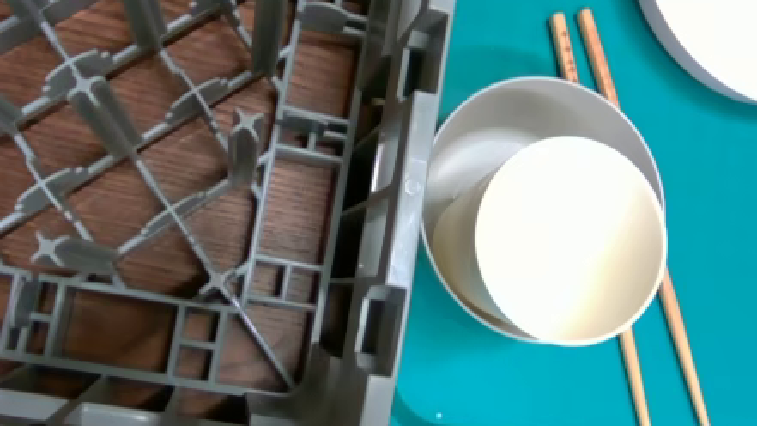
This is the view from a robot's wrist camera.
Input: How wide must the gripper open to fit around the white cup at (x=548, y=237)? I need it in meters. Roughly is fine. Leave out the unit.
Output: 0.08
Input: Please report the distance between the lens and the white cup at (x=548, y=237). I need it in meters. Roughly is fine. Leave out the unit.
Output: 0.20
